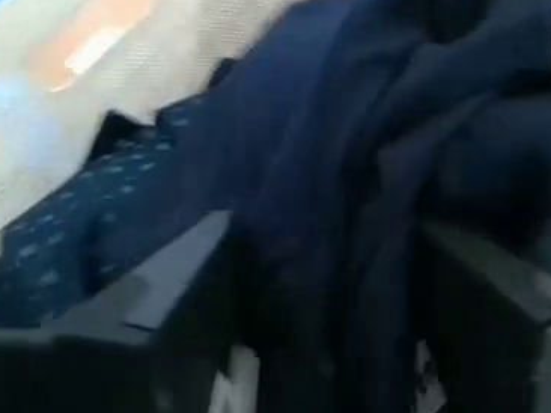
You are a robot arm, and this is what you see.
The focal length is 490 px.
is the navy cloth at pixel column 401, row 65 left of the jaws Nope
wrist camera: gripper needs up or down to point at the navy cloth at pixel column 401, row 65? up
